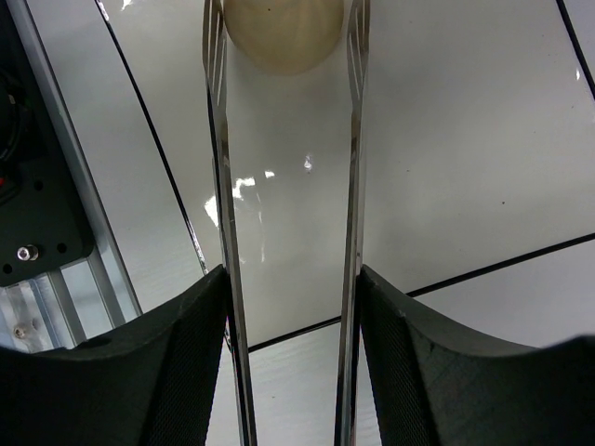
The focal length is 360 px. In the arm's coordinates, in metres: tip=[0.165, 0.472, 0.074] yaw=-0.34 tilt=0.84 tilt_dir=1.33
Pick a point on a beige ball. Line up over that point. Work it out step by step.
Beige ball: pixel (284, 32)
Spot straight below the gripper: (301, 259)
Gap right in the image: about -0.005 m
Gap up in the image: about 0.106 m
Image right, in the arm's axes = (cos(yaw), sin(yaw)) = (cos(-0.34), sin(-0.34)) = (0.943, -0.333)
Image up, in the arm's axes = (-sin(yaw), cos(yaw)) = (0.333, 0.943)
Move = gap right * image right + gap up * image up = -0.005 * (0.943, -0.333) + 0.106 * (0.333, 0.943) = (0.031, 0.102) m
Goal = tip + move = (0.165, 0.472) + (0.031, 0.102) = (0.196, 0.574) m
Length of the move = sqrt(0.031^2 + 0.102^2) = 0.107 m
Lined up already (within 0.02 m)? 0.107 >= 0.02, so no
